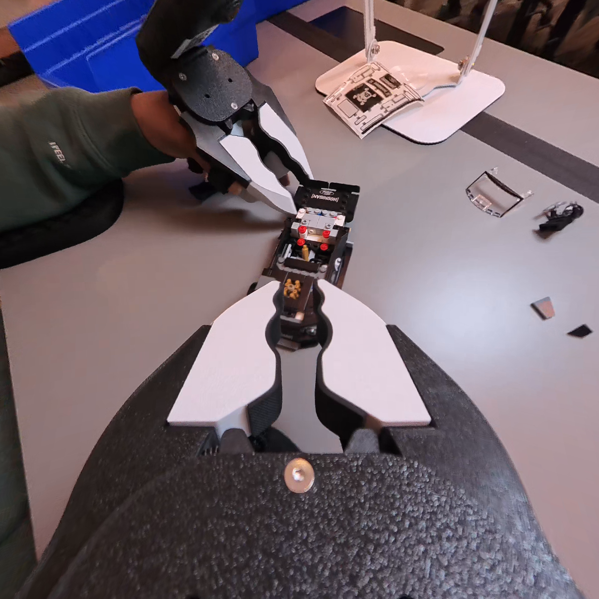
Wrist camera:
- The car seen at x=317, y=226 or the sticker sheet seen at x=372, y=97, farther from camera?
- The sticker sheet
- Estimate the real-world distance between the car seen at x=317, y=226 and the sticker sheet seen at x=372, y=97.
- Around 233 millimeters
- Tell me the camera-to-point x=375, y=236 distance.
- Around 262 millimeters
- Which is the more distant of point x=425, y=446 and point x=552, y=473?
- Point x=552, y=473
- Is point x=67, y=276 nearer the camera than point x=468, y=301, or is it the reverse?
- Point x=468, y=301
